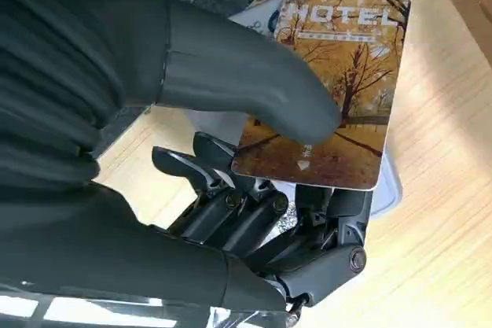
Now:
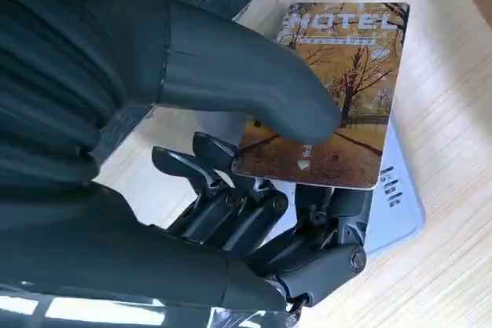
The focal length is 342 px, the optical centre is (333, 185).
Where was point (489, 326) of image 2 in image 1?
[464, 318]
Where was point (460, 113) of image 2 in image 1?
[443, 120]
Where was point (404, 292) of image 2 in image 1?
[386, 285]
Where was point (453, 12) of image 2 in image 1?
[441, 24]
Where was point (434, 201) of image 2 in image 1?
[417, 201]
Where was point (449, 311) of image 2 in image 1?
[427, 303]
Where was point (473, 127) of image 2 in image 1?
[456, 132]
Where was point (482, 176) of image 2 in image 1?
[463, 178]
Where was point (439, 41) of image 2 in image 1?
[428, 51]
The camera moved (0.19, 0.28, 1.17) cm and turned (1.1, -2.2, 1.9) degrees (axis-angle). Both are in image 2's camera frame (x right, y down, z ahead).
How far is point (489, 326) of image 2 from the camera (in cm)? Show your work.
Match in image 1: (464, 318)
Lens distortion: small
With the camera's turn undone = (464, 318) rotated by (-1.1, 2.2, -1.9) degrees = (485, 323)
Parallax in x = 485 - 489 = -4 px, too small to triangulate
Depth ≈ 28.8 cm
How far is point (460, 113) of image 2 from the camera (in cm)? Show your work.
Match in image 1: (443, 120)
Lens distortion: small
With the camera's turn undone = (443, 120) rotated by (-1.1, 2.2, -1.9) degrees = (455, 122)
Parallax in y = 122 - 113 = 9 px, too small to triangulate
Depth ≈ 20.6 cm
